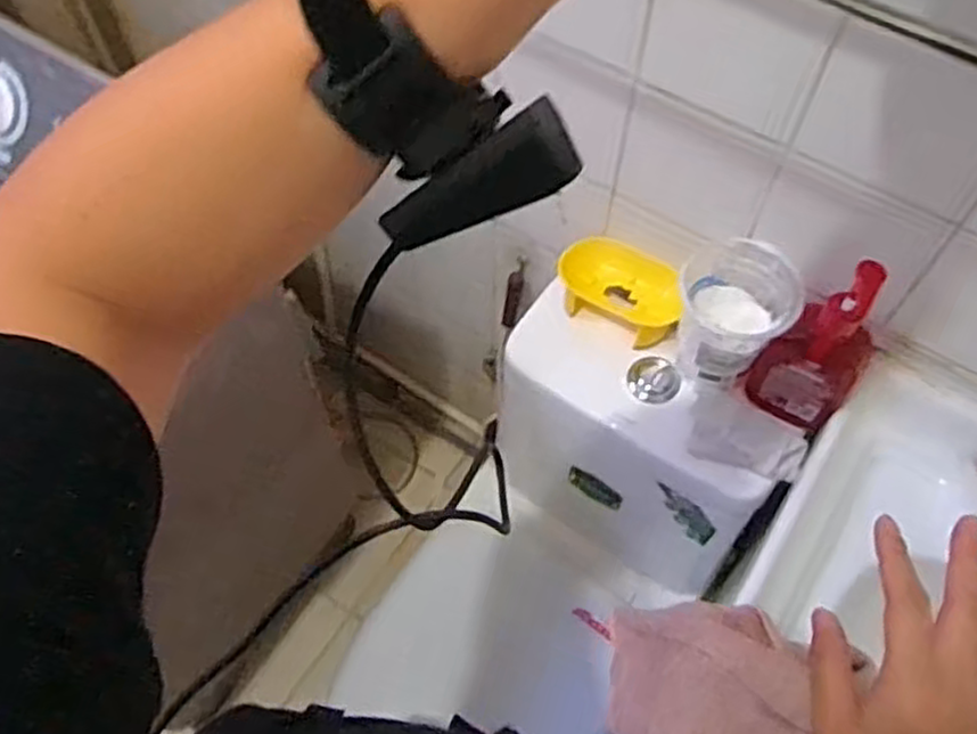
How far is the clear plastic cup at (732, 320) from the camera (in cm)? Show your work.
Endpoints: (732, 238), (732, 382)
True size ≈ 15.0 cm
Size in the image = 382 - 238 = 144 px
Focal length ≈ 830 px
Depth = focal length · true size / size in the image = 830 · 15.0 / 144 = 86.5 cm
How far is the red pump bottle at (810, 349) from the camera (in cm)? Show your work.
Endpoints: (884, 266), (754, 406)
True size ≈ 18.7 cm
Size in the image = √((884 - 754)² + (406 - 266)²) = 191 px
Depth = focal length · true size / size in the image = 830 · 18.7 / 191 = 81.3 cm
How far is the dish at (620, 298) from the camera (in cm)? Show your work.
Endpoints: (558, 258), (678, 320)
True size ≈ 15.6 cm
Size in the image = √((678 - 558)² + (320 - 258)²) = 135 px
Depth = focal length · true size / size in the image = 830 · 15.6 / 135 = 95.9 cm
